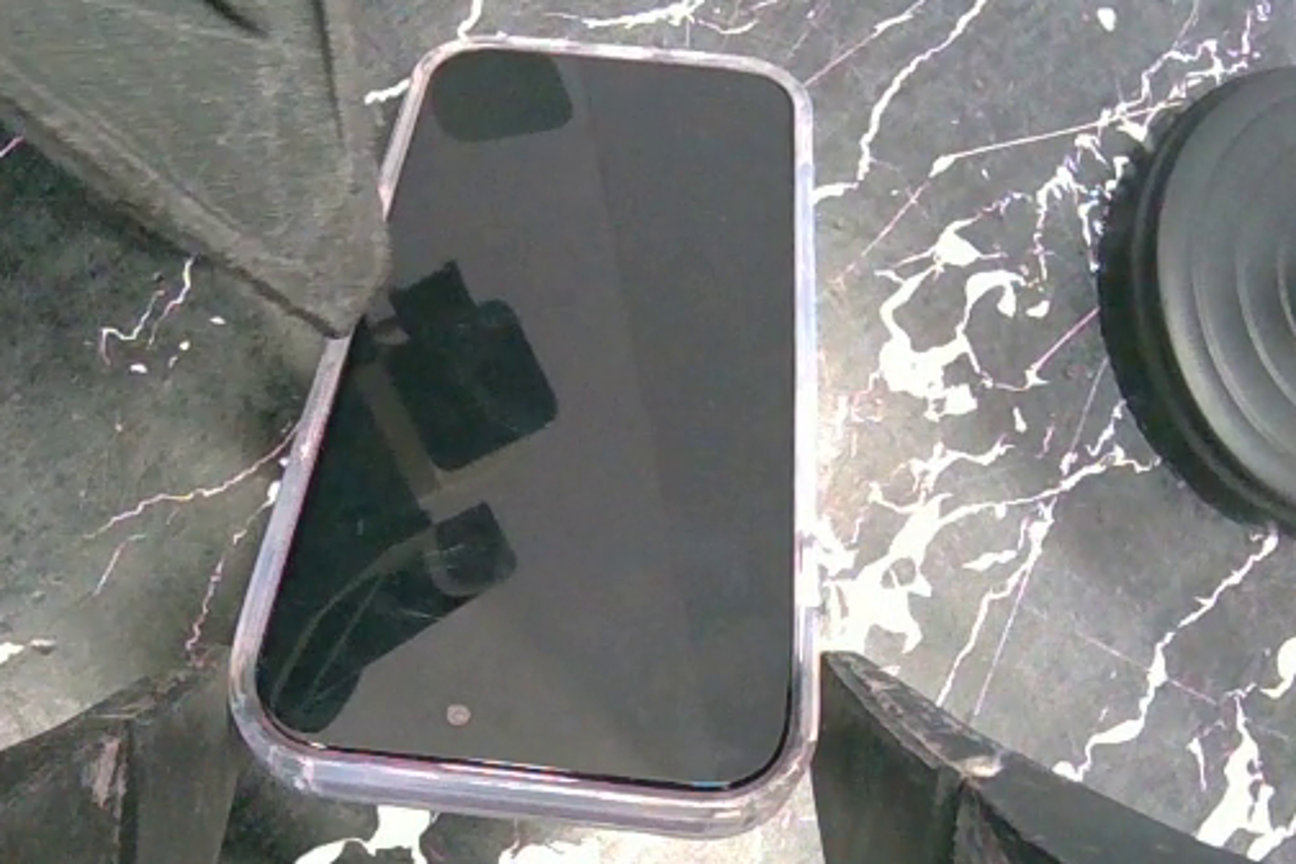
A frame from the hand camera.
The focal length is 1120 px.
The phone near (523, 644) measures 7 centimeters across.
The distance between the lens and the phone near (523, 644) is 14 centimeters.
